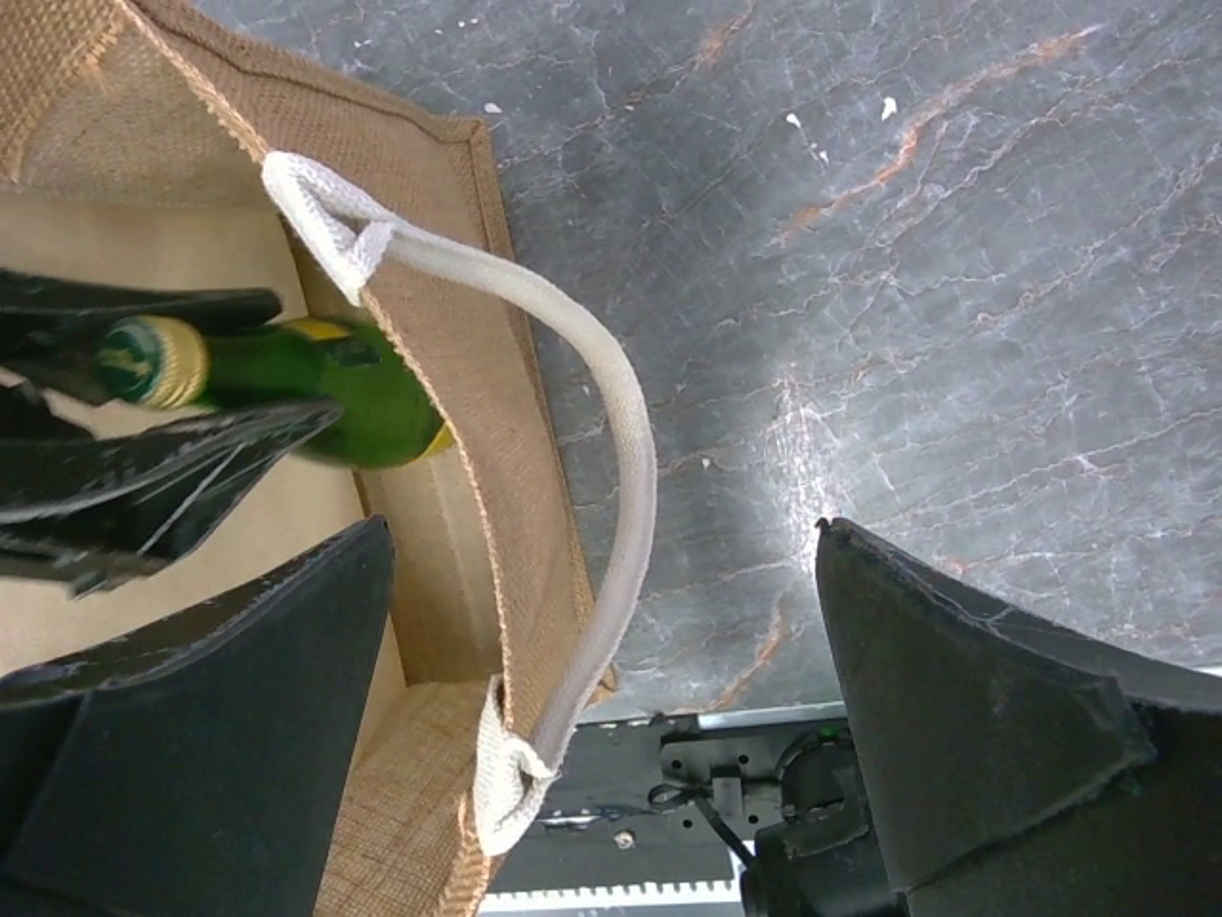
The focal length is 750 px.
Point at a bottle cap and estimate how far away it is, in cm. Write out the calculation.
Pixel: (149, 358)
Opposite edges: (96, 362), (207, 362)
Span in pixels = 207 − 96 = 111 px
Real span ≈ 3.5 cm
Distance = focal length × real span ÷ span in pixels = 750 × 3.5 ÷ 111 = 23.6 cm
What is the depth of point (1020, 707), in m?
0.076
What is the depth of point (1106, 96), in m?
0.358
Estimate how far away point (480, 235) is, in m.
0.386
